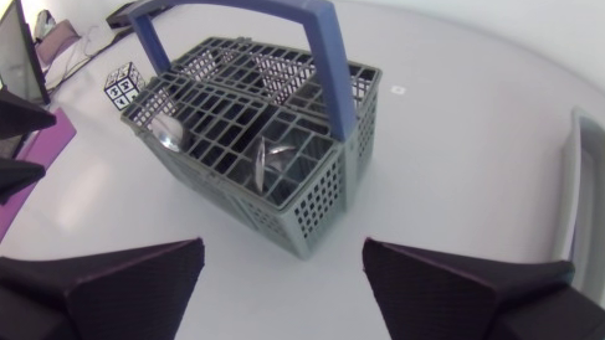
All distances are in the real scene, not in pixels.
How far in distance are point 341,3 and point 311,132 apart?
0.51 metres

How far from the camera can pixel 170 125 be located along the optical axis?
0.19 meters

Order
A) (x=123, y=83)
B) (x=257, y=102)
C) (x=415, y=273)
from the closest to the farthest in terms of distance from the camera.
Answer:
1. (x=415, y=273)
2. (x=257, y=102)
3. (x=123, y=83)

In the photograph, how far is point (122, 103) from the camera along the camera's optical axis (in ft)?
1.50

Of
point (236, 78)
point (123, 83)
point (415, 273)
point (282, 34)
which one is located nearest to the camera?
point (415, 273)

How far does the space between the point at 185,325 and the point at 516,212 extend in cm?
37.0

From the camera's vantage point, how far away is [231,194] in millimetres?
186

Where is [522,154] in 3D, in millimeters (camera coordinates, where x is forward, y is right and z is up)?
(281, 282, 21)

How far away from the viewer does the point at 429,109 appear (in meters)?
0.34

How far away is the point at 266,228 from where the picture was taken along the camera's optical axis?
0.763 ft

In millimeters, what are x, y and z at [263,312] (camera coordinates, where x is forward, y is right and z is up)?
(237, -34, -132)

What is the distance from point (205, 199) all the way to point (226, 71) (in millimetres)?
150

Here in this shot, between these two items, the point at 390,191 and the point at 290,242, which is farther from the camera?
the point at 390,191

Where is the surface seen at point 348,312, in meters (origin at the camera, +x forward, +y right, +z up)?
(0.227, 0.042, -0.126)

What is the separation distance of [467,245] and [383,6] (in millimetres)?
513

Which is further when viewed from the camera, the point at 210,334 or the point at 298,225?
the point at 210,334

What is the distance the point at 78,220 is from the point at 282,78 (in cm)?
37.4

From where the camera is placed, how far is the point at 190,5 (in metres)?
0.73

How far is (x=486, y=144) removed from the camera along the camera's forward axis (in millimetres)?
299

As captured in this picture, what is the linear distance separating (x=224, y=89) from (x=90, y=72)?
2.402ft

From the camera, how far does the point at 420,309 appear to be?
0.07 meters

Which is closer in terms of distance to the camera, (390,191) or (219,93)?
(219,93)

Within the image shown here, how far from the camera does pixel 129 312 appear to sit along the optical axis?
0.05 meters
